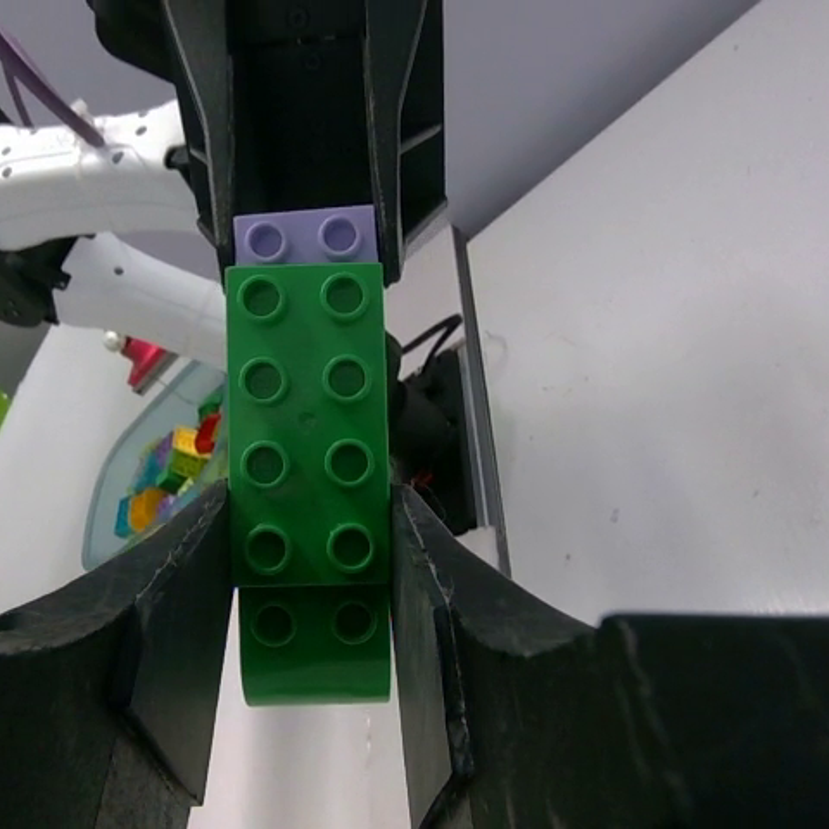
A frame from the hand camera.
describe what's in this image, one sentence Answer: Two black grippers hold a joined stack of green and purple toy bricks above a white surface, with white robot arm parts and a translucent bin of colorful bricks in the background.
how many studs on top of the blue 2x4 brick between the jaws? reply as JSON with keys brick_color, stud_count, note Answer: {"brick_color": "green", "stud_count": 8, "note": "the 2x4 brick between the jaws is green, not blue"}
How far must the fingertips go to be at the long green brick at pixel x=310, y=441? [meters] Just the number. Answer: 0.026
